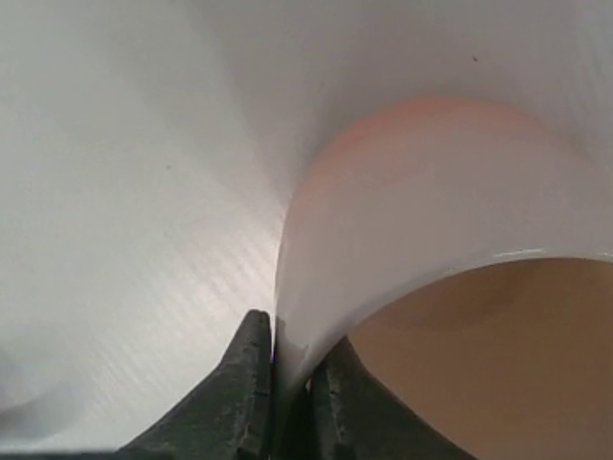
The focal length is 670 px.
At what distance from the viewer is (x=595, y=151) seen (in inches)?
7.26

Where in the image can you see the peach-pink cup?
(503, 260)

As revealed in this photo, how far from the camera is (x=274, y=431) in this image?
0.106 metres

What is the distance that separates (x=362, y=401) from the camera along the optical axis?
0.303ft

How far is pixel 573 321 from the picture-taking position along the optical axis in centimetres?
15.6

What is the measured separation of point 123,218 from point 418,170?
11.4cm

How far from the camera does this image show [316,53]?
0.595 feet

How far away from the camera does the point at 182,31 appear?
0.183 m

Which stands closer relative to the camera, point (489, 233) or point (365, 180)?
point (489, 233)

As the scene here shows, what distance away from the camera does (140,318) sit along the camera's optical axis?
0.230m

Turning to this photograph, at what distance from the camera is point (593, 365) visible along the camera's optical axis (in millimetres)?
148

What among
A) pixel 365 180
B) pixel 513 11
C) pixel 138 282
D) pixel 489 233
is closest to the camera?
pixel 489 233

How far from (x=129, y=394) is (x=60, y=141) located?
100 mm

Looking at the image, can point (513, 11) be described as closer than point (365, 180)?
No

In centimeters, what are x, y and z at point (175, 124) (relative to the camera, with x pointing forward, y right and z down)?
(19.6, -3.8, -3.1)

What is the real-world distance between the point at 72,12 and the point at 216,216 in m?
0.071

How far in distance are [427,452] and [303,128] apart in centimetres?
13.1

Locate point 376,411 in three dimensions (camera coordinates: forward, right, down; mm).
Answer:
(89, 9, 24)
